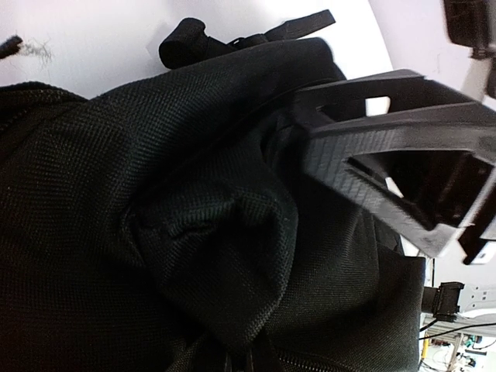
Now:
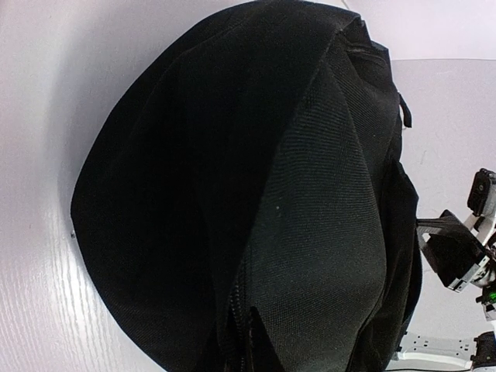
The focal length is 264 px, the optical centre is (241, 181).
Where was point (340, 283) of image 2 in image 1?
out of view
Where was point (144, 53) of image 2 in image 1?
out of view
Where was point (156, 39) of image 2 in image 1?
out of view
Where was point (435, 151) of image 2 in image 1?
[452, 52]
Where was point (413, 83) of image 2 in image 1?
out of view
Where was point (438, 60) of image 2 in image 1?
out of view
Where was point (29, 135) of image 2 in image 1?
out of view
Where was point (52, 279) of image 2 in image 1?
out of view
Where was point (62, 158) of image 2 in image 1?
out of view
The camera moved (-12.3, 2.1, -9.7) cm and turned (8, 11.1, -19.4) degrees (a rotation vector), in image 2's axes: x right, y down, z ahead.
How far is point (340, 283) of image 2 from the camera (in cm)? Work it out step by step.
Same point in image 1: out of view, so can't triangulate
Depth by eye ≈ 13.4 cm
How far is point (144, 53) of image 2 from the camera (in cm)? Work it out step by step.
Same point in image 1: out of view, so can't triangulate
Depth by eye ≈ 14.9 cm
